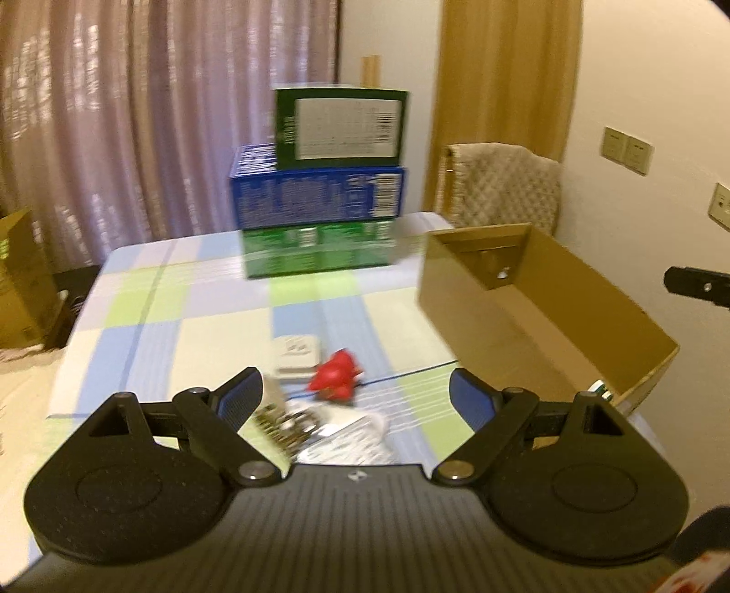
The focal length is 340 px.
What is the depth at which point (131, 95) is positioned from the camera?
3.276ft

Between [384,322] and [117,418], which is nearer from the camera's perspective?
[117,418]

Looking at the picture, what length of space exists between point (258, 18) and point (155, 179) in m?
0.807

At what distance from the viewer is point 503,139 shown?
0.782 metres

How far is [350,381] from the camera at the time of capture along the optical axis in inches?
14.94

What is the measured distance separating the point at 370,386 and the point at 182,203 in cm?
134.4

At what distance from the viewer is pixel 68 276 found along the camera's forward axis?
4.144 feet

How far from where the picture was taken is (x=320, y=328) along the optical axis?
0.490 meters

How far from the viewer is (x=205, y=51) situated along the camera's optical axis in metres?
1.034

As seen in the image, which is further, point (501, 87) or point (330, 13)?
point (330, 13)

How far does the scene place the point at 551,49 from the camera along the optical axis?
652 millimetres

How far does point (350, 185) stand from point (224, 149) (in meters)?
1.064

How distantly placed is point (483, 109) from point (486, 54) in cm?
14.8

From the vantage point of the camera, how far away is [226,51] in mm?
1064

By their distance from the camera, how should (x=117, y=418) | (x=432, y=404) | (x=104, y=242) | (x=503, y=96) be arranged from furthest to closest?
(x=104, y=242)
(x=503, y=96)
(x=432, y=404)
(x=117, y=418)

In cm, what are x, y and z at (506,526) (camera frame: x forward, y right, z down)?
(4.4, 2.5, 4.0)

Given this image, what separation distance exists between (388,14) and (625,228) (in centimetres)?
91.9

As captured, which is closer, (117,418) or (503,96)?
(117,418)

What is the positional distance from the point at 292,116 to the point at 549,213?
2.628 ft

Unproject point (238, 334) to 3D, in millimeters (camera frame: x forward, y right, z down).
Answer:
(469, -171, 63)

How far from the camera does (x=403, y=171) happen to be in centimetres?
52.5

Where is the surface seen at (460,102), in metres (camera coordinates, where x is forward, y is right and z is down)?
(0.691, 0.243, -0.443)

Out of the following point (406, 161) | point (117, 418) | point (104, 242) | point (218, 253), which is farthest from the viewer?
point (104, 242)
